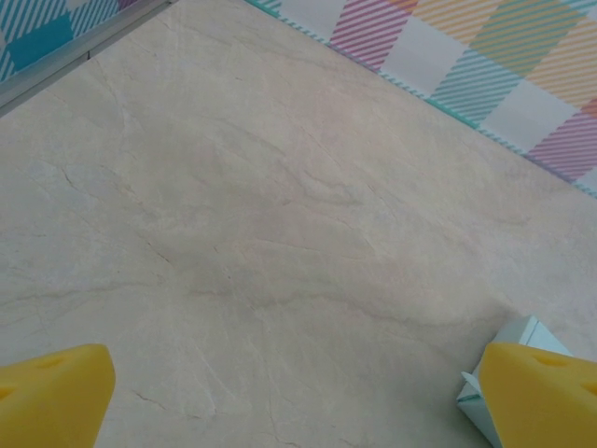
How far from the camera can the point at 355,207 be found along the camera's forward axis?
38.9cm

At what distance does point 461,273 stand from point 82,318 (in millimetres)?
354

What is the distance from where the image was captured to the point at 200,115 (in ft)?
1.28

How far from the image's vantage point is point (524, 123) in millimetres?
531

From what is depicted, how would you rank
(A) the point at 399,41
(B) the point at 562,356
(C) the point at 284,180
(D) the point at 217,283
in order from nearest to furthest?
(B) the point at 562,356
(D) the point at 217,283
(C) the point at 284,180
(A) the point at 399,41

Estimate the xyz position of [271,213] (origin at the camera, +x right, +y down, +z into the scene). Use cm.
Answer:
(-2.1, -1.1, 35.4)

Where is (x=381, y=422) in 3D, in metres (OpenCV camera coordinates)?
(0.069, 0.154, 0.285)

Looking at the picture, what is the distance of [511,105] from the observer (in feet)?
1.71

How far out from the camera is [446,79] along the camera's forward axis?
529mm

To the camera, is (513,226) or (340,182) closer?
(340,182)

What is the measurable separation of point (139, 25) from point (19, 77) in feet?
0.47

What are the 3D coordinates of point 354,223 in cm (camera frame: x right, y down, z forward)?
(6.2, -0.2, 37.8)

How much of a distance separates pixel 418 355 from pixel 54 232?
1.049 feet

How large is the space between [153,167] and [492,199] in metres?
0.40

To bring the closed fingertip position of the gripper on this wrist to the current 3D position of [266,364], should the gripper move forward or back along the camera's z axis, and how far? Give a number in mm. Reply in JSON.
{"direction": "forward", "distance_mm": 189}

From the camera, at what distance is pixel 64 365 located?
3.04 inches

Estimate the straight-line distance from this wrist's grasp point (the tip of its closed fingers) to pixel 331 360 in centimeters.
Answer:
22.2

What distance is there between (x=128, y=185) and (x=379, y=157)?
0.28 metres

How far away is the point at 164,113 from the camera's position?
377mm

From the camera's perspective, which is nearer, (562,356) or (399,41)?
(562,356)

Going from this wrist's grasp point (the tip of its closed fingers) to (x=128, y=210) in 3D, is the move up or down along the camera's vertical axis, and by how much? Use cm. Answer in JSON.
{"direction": "up", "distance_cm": 4.8}

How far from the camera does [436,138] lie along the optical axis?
49.4cm

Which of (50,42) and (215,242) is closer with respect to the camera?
(215,242)

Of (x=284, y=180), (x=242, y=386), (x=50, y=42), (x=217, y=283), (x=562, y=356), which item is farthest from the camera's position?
(x=50, y=42)

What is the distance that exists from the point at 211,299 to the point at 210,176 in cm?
12.2

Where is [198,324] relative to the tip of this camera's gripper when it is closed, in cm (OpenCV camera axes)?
(-7.4, 4.1, 18.9)

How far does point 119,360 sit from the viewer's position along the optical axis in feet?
0.83
